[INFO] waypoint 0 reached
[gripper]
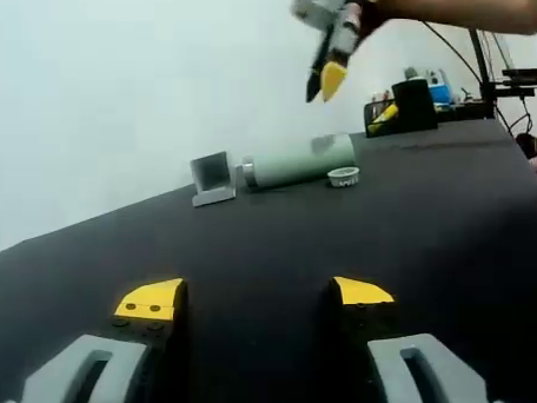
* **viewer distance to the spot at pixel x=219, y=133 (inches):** 26.7
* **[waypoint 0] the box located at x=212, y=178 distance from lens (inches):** 16.1
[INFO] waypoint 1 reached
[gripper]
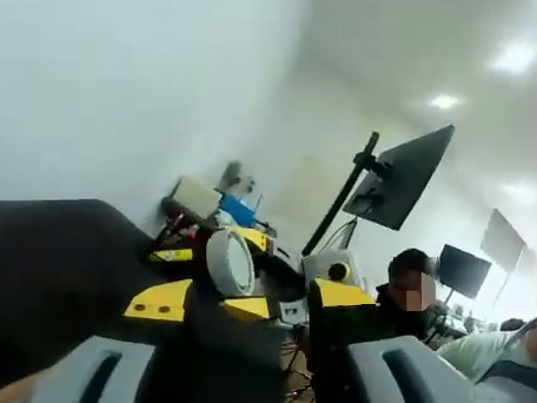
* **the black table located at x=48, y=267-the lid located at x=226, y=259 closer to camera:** lid
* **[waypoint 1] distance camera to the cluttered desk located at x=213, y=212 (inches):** 55.0
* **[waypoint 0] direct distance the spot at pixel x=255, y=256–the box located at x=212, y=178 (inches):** 9.9
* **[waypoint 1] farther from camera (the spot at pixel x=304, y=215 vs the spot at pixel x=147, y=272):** spot at pixel x=304, y=215
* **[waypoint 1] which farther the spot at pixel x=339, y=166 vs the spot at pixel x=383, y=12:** spot at pixel x=339, y=166
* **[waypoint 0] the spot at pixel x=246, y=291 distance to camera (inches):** 5.7
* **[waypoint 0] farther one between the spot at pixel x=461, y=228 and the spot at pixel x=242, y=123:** spot at pixel x=242, y=123
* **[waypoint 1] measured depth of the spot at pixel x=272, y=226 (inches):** 91.3
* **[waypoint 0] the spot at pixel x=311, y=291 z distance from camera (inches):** 5.2
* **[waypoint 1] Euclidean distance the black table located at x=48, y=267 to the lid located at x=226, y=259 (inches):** 14.4
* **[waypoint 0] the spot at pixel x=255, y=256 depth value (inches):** 7.3
